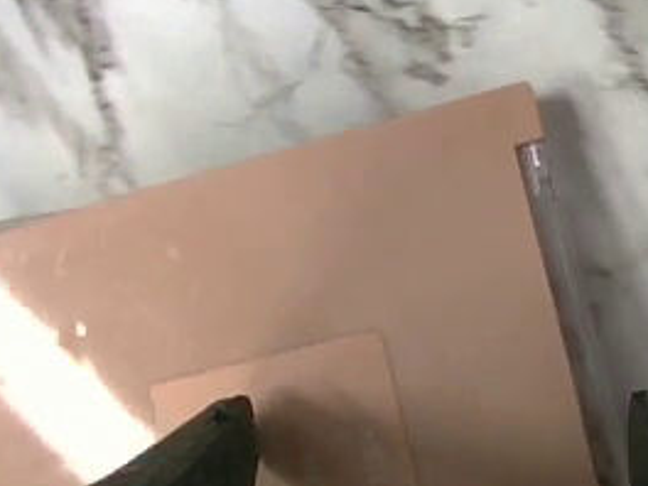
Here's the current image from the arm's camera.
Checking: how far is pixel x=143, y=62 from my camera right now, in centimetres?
Looks like 22.1 centimetres.
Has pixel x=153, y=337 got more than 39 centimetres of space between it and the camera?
No.
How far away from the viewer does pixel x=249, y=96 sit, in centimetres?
About 20.3 centimetres.
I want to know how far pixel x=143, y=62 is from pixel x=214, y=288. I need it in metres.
It's about 0.080 metres.
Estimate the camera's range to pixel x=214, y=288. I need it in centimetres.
15.9 centimetres.
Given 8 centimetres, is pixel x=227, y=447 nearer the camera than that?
No.
